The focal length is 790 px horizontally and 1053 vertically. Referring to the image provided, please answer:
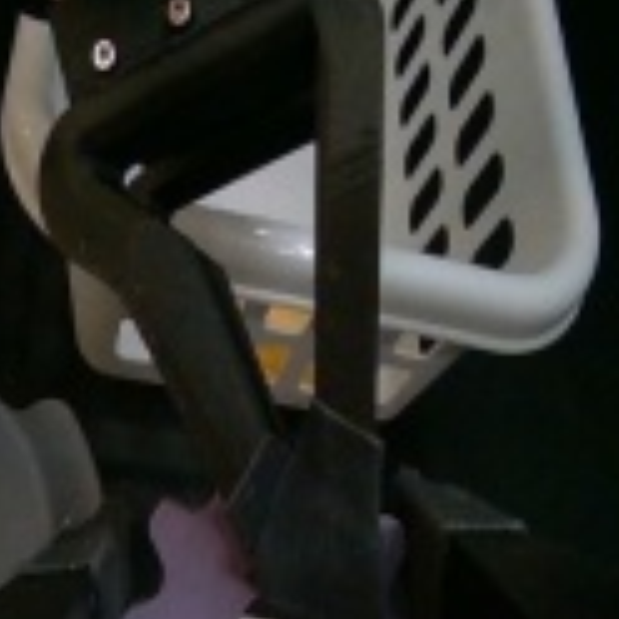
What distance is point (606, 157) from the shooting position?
50.2 cm

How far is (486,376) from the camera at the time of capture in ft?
1.285

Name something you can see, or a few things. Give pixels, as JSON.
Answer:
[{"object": "white basket", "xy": [456, 72]}]

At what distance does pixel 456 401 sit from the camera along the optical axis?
37.9 cm

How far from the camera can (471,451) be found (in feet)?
1.210

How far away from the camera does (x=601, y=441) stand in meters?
0.398

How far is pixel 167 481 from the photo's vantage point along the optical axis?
0.313 m

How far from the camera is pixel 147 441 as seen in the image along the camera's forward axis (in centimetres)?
31.8

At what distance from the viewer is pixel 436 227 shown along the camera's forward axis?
35.0 centimetres
